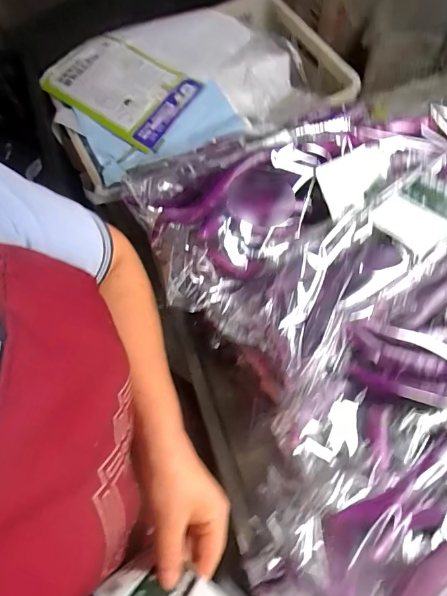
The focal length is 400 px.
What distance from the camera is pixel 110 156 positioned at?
2.781 feet

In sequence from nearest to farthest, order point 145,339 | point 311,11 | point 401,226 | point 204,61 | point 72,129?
point 401,226
point 145,339
point 72,129
point 204,61
point 311,11

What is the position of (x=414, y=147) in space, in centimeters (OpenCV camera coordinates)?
(21.6, -17.1, 45.7)

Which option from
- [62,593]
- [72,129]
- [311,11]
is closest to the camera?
[62,593]

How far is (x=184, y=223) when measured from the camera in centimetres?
42.8

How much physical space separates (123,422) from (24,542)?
104 mm

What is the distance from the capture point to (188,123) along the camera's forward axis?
86.6 centimetres

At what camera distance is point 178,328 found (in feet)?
1.929

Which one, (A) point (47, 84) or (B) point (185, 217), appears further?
(A) point (47, 84)

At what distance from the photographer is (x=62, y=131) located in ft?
2.816

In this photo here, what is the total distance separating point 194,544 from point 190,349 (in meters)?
0.279

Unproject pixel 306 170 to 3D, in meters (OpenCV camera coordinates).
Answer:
(0.088, -0.134, 0.426)

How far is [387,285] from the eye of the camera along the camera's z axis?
1.132ft

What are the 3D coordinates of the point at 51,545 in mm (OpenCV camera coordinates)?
(-102, 147, 240)

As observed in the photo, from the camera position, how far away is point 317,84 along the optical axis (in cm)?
103.9

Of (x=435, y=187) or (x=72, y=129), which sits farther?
(x=72, y=129)

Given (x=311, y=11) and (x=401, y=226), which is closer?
(x=401, y=226)

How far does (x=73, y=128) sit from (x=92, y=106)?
65 mm

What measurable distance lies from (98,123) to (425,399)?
84.3 centimetres

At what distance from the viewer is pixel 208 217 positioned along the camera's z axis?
1.361 ft

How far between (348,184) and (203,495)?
1.108 feet

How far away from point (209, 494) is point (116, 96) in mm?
866

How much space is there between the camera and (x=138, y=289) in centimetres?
42.3
